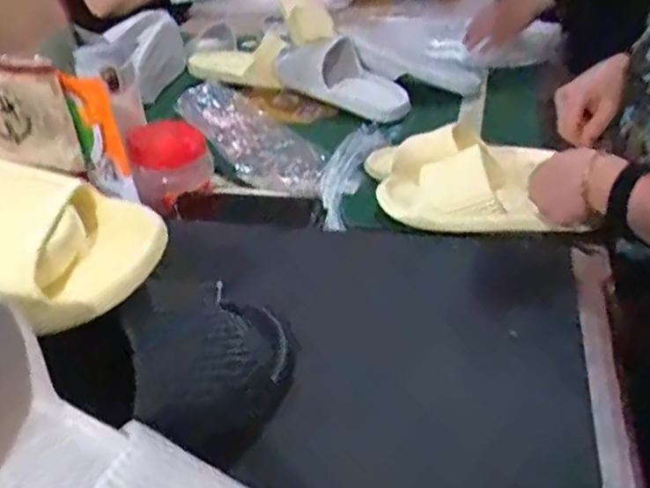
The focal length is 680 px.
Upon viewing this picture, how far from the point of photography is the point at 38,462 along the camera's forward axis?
0.287 m

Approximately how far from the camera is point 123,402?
1.138ft

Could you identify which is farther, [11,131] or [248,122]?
[248,122]

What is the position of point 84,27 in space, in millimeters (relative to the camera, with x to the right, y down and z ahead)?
(-737, -662, 2081)

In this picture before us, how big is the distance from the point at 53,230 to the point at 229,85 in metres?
0.999

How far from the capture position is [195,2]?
2.096 meters

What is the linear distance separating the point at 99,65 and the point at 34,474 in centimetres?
56.2

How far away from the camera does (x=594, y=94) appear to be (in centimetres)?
87.6

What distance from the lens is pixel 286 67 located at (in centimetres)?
132.6

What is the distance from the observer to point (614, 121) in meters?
0.902

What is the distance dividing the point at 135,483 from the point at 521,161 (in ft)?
2.470

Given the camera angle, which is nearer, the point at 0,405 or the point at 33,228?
the point at 0,405

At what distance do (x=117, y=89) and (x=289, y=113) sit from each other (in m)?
0.542

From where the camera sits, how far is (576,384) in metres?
0.444

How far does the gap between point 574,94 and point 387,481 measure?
615 mm

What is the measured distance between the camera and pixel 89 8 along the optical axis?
6.790ft

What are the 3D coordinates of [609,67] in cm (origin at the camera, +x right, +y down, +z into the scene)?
(35.6, -22.2, 85.3)

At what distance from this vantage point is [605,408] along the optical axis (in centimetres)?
40.1

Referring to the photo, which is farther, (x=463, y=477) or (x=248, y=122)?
(x=248, y=122)

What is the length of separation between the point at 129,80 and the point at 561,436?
0.605 m

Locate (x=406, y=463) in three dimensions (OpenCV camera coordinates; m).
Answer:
(0.063, 0.170, 0.526)

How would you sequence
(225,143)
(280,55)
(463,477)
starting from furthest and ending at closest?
(280,55), (225,143), (463,477)

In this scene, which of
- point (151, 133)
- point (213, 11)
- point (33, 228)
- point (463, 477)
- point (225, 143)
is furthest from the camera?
point (213, 11)
